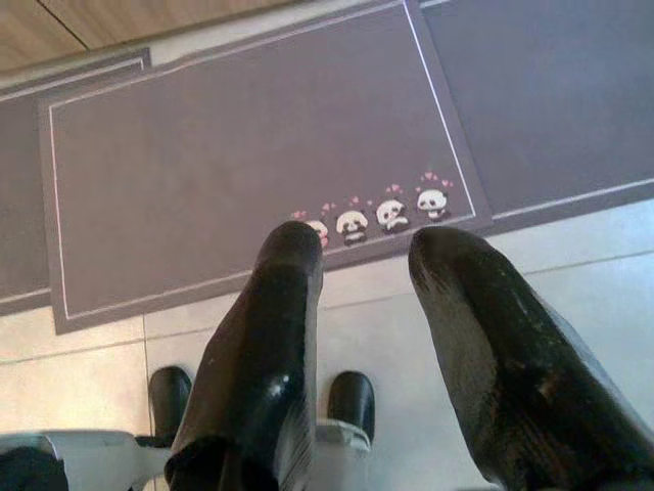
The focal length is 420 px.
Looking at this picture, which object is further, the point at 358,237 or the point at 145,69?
the point at 145,69

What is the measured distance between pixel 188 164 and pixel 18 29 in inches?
14.37

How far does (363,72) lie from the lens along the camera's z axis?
0.703 meters

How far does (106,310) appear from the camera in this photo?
685 millimetres

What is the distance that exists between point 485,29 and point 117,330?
31.28 inches

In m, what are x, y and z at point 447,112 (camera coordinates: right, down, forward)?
(0.195, -0.204, 0.667)

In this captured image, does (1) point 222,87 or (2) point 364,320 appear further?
(1) point 222,87

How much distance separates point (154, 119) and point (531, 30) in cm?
66.7

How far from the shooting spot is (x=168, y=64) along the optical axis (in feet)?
2.516

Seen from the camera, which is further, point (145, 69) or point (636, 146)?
point (145, 69)

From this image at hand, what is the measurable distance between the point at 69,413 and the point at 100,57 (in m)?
0.643

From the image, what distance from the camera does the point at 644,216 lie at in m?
0.597

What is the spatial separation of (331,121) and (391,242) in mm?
230

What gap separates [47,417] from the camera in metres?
0.666

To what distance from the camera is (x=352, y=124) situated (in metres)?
0.684

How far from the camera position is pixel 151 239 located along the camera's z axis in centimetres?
69.6

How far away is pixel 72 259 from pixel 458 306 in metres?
0.790

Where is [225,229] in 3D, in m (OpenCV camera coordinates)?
(-0.167, -0.014, 0.680)

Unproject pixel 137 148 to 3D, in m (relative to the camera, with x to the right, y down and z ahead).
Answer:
(-0.338, -0.160, 0.736)

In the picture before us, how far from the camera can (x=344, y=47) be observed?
72.0 cm

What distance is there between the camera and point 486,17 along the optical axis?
2.285 ft
